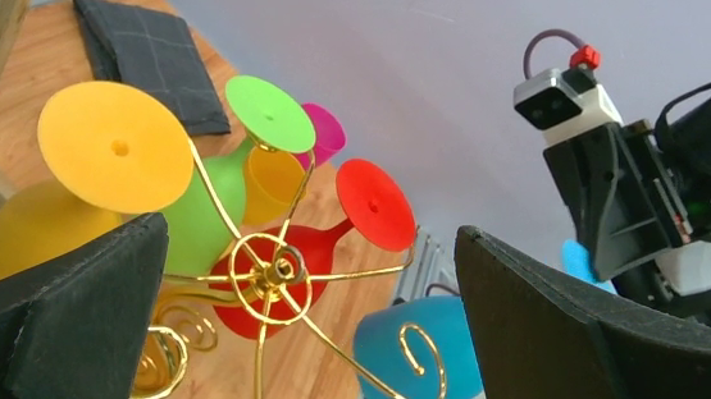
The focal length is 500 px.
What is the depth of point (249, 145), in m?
0.367
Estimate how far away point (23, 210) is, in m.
0.281
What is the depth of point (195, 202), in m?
0.388
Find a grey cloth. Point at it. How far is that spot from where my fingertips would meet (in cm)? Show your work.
Where the fingertips would meet: at (306, 227), depth ≈ 14.9 cm
Grey cloth: at (142, 49), depth ≈ 75.4 cm
Ahead = object depth - fingertip depth = 75.4 - 14.9 = 60.5 cm
Right of the fingertips ≈ -25.0 cm
Down from the fingertips ≈ -19.5 cm
Distance = √(ahead² + right² + down²) = √(60.5² + (-25.0)² + (-19.5)²) = 68.3 cm
